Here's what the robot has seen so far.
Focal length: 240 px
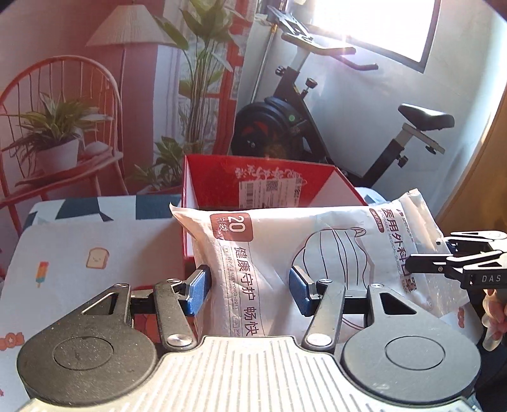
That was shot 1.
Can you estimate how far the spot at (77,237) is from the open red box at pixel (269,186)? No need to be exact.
393 mm
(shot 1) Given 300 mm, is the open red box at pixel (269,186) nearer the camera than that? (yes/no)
no
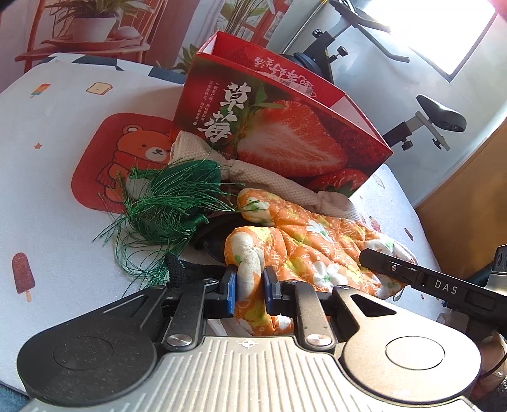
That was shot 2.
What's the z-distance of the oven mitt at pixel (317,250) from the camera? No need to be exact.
188 mm
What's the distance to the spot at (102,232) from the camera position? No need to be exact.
186 mm
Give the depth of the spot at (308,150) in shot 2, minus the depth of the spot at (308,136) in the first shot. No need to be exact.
-755 mm
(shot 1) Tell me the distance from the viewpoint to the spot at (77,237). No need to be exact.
361 mm
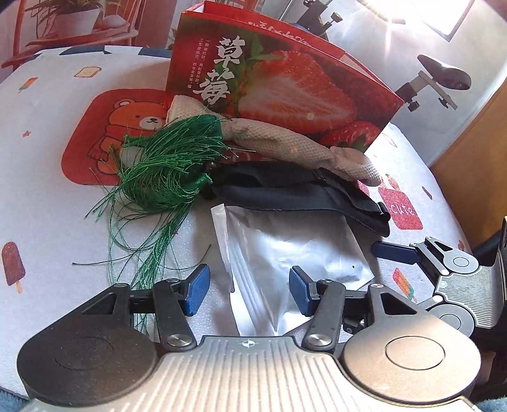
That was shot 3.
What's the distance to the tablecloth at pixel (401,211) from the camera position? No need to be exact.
321 mm
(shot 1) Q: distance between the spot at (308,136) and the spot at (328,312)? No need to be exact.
1095 mm
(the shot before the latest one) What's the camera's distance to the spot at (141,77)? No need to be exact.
372 mm
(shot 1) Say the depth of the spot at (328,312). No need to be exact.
75 mm
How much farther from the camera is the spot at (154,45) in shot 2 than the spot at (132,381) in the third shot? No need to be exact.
569 mm
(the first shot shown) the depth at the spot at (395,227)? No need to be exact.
203 mm
